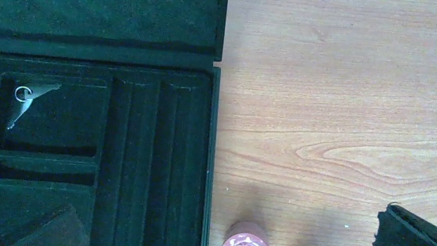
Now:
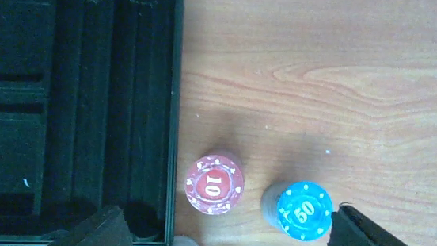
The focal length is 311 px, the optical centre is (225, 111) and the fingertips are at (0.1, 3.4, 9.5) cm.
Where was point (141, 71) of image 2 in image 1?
[179, 147]
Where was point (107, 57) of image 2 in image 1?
[151, 135]
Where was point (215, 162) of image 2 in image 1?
[246, 240]
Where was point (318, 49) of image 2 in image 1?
[336, 130]
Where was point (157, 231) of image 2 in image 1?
out of view
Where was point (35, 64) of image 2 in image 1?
[88, 140]
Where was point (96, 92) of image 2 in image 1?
[140, 166]
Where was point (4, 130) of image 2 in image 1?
[56, 198]
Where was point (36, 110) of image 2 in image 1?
[87, 182]
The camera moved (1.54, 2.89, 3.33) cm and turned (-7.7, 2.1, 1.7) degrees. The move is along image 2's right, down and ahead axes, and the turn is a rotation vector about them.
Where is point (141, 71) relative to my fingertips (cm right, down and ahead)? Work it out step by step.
In image 1: (179, 147)
Lens distortion: small
Without the rotation = (179, 147) rotated by (7.7, -2.1, -1.7) degrees = (168, 107)
Disparity in y = 107 − 71 = 36 px
Pixels from centre = 107 − 111 = -4 px
Depth = (focal length × move down − pixels from centre × move ahead) / disparity = (311 × 2.89 − (-4) × 3.33) / 36 = (898.79 − (-13.32)) / 36 = 912.11 / 36 = 25.3 cm
Right of the camera = (x − centre x) × depth / focal length = (141 − 225) × 25.3 / 311 = -6.8 cm
Down from the camera = (y − centre y) × depth / focal length = (71 − 111) × 25.3 / 311 = -3.3 cm
From the fingertips = (right, down, depth) − fingertips = (-6.8, -3.3, 25.3) − (0.1, 3.4, 9.5) = (-6.9, -6.7, 15.8) cm
Between the fingers? no
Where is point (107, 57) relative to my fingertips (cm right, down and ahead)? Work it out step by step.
In image 1: (151, 135)
Lens distortion: small
Without the rotation = (151, 135) rotated by (7.7, -2.1, -1.7) degrees = (139, 96)
Disparity in y = 96 − 57 = 39 px
Pixels from centre = 96 − 111 = -15 px
Depth = (focal length × move down − pixels from centre × move ahead) / disparity = (311 × 2.89 − (-15) × 3.33) / 39 = (898.79 − (-49.95)) / 39 = 948.74 / 39 = 24.3 cm
Right of the camera = (x − centre x) × depth / focal length = (107 − 225) × 24.3 / 311 = -9.2 cm
Down from the camera = (y − centre y) × depth / focal length = (57 − 111) × 24.3 / 311 = -4.2 cm
From the fingertips = (right, down, depth) − fingertips = (-9.2, -4.2, 24.3) − (0.1, 3.4, 9.5) = (-9.3, -7.6, 14.8) cm
Between the fingers? no
